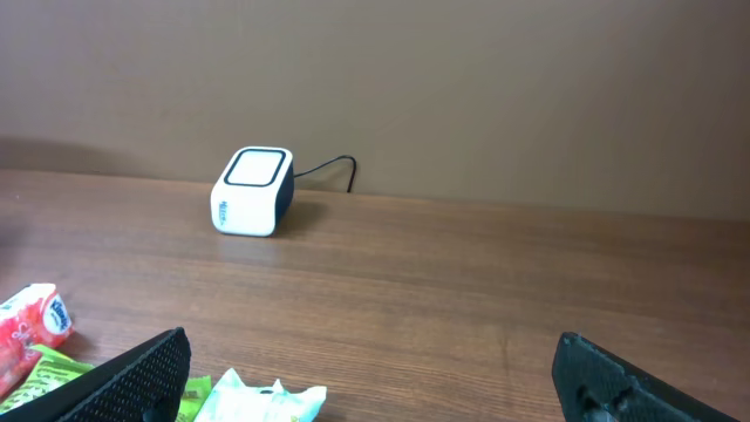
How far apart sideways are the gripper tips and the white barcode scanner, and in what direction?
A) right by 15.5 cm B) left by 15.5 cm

B

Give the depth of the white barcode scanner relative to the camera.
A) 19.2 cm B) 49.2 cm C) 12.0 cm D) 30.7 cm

B

